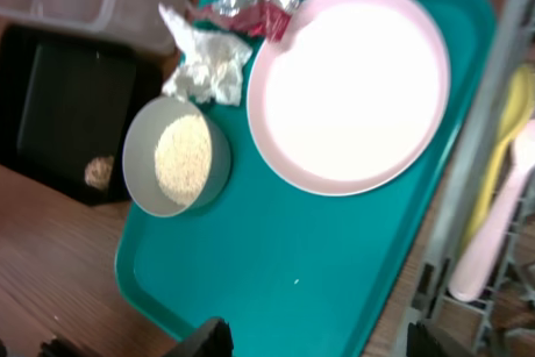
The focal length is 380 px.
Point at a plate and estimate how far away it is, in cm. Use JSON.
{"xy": [349, 86], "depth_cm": 34.5}
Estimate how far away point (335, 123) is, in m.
0.35
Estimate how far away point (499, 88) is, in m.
0.22
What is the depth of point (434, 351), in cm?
7.6
